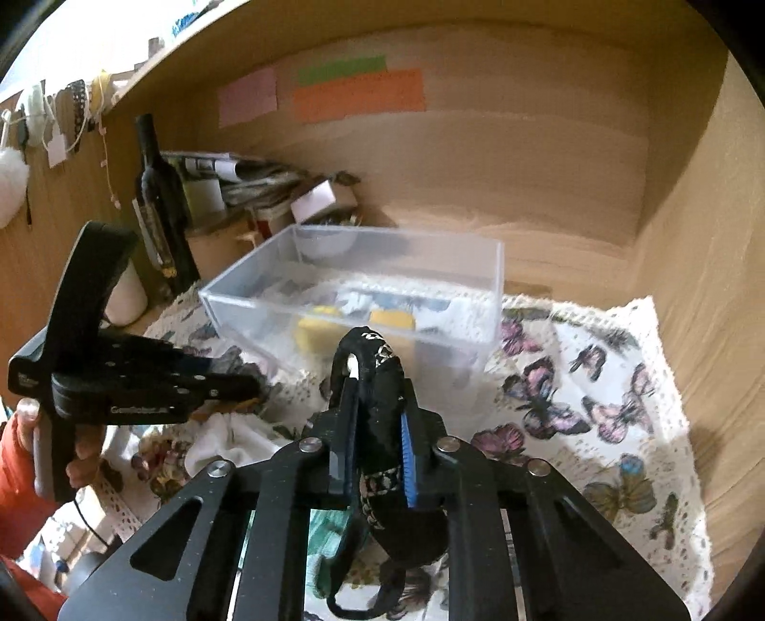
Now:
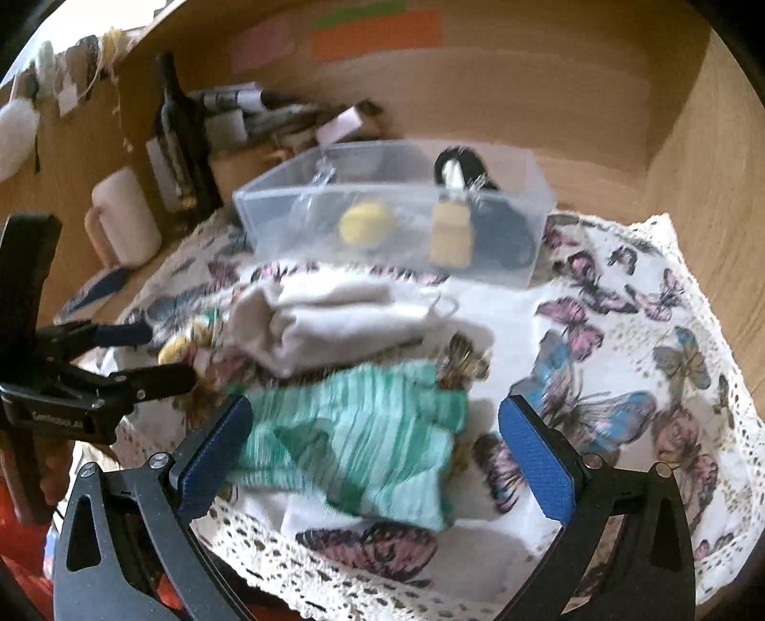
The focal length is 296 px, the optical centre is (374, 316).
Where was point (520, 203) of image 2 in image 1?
[458, 346]
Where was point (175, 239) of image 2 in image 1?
[159, 301]
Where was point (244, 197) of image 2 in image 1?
[207, 297]
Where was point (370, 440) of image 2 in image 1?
hidden
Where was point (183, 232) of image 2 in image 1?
[166, 295]
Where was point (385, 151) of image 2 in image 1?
[356, 234]
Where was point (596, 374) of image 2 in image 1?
hidden
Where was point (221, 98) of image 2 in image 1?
[200, 163]
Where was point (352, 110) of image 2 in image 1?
[327, 184]
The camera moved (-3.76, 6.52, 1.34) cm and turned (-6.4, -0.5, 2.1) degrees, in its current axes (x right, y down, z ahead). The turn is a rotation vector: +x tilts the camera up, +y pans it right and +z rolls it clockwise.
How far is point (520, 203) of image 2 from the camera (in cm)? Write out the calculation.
In image 1: (458, 346)
Lens distortion: too large to triangulate
Estimated depth: about 15.5 cm
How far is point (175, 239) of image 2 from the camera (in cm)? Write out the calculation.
In image 1: (159, 301)
Lens distortion: too large to triangulate
Estimated depth: about 38.1 cm
